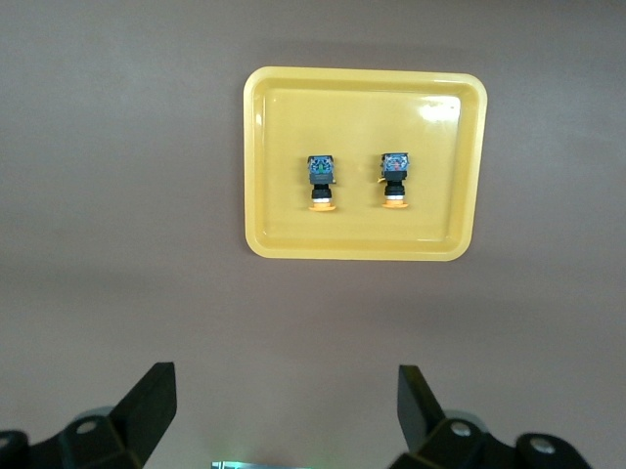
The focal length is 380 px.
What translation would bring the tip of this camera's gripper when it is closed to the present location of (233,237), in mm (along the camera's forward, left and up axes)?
(412, 114, 57)

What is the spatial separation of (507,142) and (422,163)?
0.129m

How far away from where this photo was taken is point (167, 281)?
588 millimetres

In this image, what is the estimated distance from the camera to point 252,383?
630mm

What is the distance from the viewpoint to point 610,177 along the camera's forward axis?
0.570 m

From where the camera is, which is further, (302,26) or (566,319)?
(566,319)

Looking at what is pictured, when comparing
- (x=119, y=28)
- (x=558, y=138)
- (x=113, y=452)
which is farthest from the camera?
(x=558, y=138)

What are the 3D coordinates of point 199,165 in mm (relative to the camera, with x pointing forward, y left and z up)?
(551, 170, 103)

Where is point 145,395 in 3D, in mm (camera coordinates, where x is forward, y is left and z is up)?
(124, 56, -52)

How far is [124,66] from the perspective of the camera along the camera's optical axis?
20.44 inches

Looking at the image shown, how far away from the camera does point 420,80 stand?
51.5 cm

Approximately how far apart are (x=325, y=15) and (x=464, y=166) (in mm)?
287

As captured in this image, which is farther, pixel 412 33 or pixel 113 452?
pixel 412 33

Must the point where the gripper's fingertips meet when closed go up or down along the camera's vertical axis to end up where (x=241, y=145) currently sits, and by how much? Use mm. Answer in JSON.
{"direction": "up", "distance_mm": 191}

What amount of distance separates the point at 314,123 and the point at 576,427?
691 millimetres

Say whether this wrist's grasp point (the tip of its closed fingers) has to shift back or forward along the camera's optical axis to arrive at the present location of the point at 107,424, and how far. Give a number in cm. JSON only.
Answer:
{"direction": "back", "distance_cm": 5.4}

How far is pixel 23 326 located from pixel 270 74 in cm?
55.0

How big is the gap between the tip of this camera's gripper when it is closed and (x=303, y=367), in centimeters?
48.8

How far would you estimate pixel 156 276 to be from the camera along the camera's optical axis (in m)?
0.586

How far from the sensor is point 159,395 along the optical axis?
13.6cm

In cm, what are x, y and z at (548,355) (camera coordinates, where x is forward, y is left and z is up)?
(63.1, -39.2, -20.1)

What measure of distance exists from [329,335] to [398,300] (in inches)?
4.94

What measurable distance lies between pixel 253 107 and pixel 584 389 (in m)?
0.714

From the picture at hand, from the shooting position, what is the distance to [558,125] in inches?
21.70

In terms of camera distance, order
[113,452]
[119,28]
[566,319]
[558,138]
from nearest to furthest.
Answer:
[113,452] → [119,28] → [558,138] → [566,319]

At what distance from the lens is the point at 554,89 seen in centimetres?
54.0

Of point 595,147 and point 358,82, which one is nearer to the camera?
point 358,82
